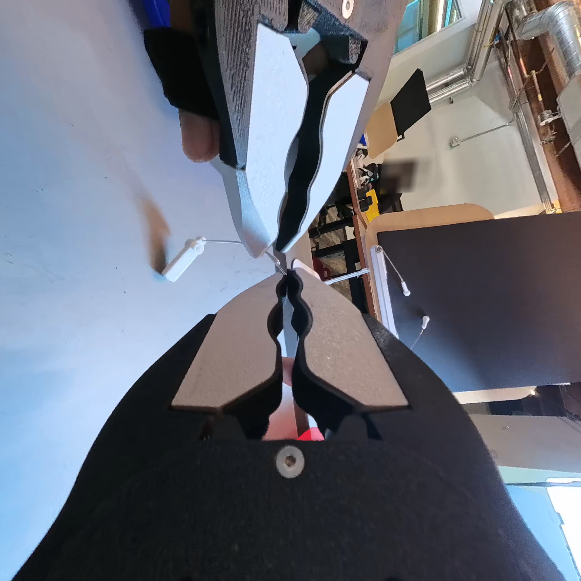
greater camera distance (the spot at column 494, row 119, the spot at column 52, row 155):
spot at column 494, row 119
depth of the spot at column 520, row 365 (inches):
15.5
the spot at column 442, row 286/the spot at column 74, row 63 closer to camera:
spot at column 74, row 63
the spot at column 43, row 123 distance from lens (inches):
6.3
the spot at column 406, row 22 depth (inches):
174.7
